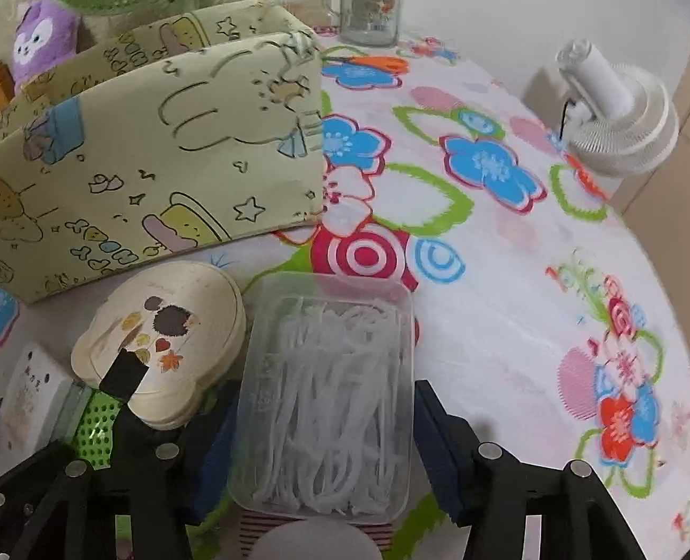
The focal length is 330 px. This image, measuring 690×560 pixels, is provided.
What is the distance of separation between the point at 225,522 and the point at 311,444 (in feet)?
0.17

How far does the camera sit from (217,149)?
10.7 cm

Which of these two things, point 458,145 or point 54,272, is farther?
point 458,145

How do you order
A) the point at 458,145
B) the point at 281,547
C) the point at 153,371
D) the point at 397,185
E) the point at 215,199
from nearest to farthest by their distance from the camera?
1. the point at 281,547
2. the point at 153,371
3. the point at 215,199
4. the point at 397,185
5. the point at 458,145

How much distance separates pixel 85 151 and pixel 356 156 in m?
0.16

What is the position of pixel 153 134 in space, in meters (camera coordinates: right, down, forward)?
(-0.065, -0.051, 0.090)

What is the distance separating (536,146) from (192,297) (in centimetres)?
28.8

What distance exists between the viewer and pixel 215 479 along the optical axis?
0.230 feet

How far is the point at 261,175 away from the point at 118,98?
2.56 inches

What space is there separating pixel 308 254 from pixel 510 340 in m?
0.10

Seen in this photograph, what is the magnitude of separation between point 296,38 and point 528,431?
175 mm

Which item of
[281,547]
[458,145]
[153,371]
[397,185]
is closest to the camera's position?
[281,547]

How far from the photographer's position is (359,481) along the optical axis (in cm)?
8.9

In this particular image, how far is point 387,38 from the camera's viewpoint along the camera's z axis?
32.7cm

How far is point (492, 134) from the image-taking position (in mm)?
234

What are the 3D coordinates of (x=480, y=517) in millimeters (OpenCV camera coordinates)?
(31, 51, 53)

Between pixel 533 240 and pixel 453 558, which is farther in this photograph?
pixel 533 240

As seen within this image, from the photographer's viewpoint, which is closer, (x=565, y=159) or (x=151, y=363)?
(x=151, y=363)

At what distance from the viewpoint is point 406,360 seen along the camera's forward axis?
0.361 ft

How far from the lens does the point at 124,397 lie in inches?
3.59

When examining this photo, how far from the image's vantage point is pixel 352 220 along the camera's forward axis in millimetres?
170

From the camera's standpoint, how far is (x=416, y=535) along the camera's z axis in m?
0.09

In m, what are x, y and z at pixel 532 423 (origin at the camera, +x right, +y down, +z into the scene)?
(0.084, 0.061, 0.116)
